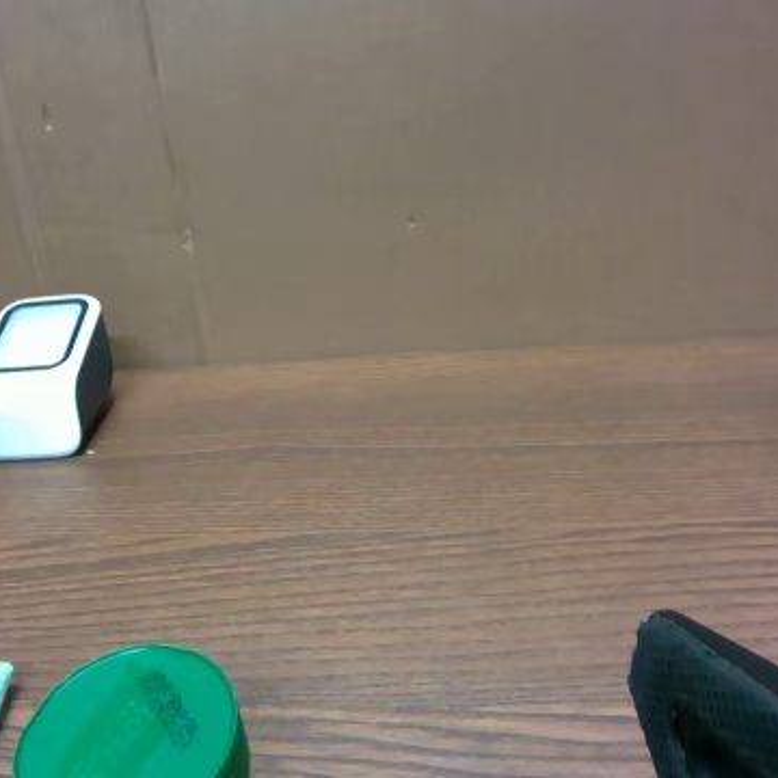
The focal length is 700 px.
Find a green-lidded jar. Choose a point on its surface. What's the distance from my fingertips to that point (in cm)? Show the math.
Where the fingertips would meet: at (299, 644), depth ~ 9.5 cm
Green-lidded jar: at (137, 720), depth ~ 20.7 cm
Forward = object depth - fingertip depth = 20.7 - 9.5 = 11.2 cm
Right of the fingertips ~ -4.8 cm
Down from the fingertips ~ 6.4 cm
Distance = sqrt(forward**2 + right**2 + down**2) = sqrt(11.2**2 + (-4.8)**2 + 6.4**2) = 13.8 cm
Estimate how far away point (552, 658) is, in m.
0.311
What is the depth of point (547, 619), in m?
0.330
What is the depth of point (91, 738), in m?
0.202
